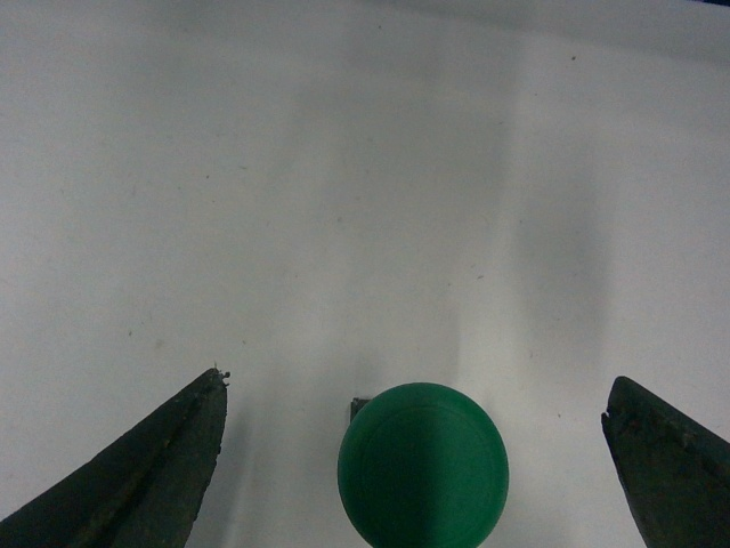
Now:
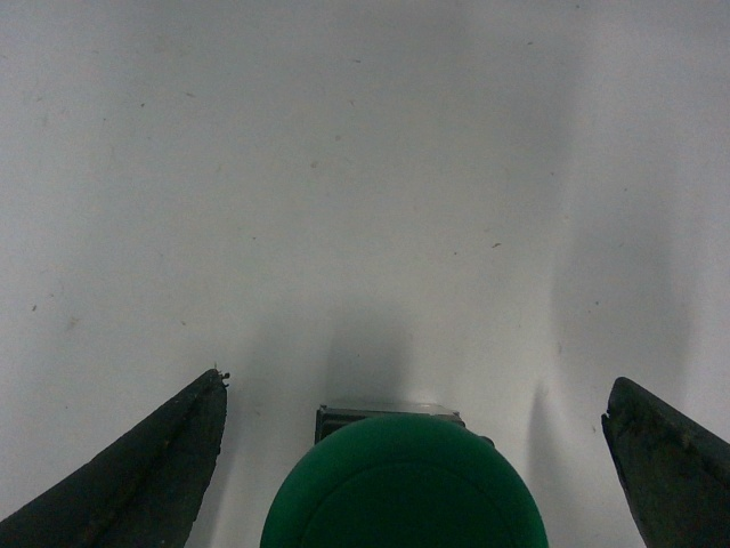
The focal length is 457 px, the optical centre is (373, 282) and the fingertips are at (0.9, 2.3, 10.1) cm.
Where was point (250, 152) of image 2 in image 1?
[291, 210]
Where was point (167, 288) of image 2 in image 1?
[230, 315]
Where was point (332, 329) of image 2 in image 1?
[357, 345]
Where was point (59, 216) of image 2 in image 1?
[147, 262]
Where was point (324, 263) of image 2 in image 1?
[350, 294]
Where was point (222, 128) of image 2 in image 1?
[269, 192]
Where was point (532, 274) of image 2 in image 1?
[508, 298]
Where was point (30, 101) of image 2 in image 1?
[123, 175]
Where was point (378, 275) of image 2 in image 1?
[391, 302]
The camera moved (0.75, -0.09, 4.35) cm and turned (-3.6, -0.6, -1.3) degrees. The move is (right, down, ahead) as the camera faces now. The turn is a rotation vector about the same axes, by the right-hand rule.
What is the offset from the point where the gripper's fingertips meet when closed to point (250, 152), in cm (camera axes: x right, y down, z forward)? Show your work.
Same point in image 1: (291, 210)
Lens distortion: small
Without the rotation = (291, 210) rotated by (3.6, 0.6, 1.3) degrees = (297, 179)
Parallax in x = 297 - 250 = 47 px
Pixels from centre = 297 - 373 = -76 px
Depth = (focal length * move right - pixels from centre * move ahead) / parallax = (457 * 0.75 - (-76) * 4.35) / 47 = (342.75 - (-330.6)) / 47 = 673.35 / 47 = 14.3 cm
Right of the camera = (x - centre x) * depth / focal length = (250 - 373) * 14.3 / 457 = -3.8 cm
Down from the camera = (y - centre y) * depth / focal length = (152 - 282) * 14.3 / 457 = -4.1 cm
Offset = (right, down, depth) - fingertips = (-3.8, -4.1, 14.3) - (0.9, 2.3, 10.1) = (-4.7, -6.4, 4.2) cm
Is that point where the fingertips would close? no
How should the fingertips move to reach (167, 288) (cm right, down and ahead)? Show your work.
Same point in image 1: (230, 315)
Lens distortion: small
Without the rotation = (230, 315) rotated by (3.6, 0.6, 1.3) degrees = (235, 283)
Parallax in x = 235 - 167 = 68 px
Pixels from centre = 235 - 373 = -138 px
Depth = (focal length * move right - pixels from centre * move ahead) / parallax = (457 * 0.75 - (-138) * 4.35) / 68 = (342.75 - (-600.3)) / 68 = 943.05 / 68 = 13.9 cm
Right of the camera = (x - centre x) * depth / focal length = (167 - 373) * 13.9 / 457 = -6.3 cm
Down from the camera = (y - centre y) * depth / focal length = (288 - 282) * 13.9 / 457 = 0.2 cm
Offset = (right, down, depth) - fingertips = (-6.3, 0.2, 13.9) - (0.9, 2.3, 10.1) = (-7.2, -2.1, 3.8) cm
Is that point where the fingertips would close? no
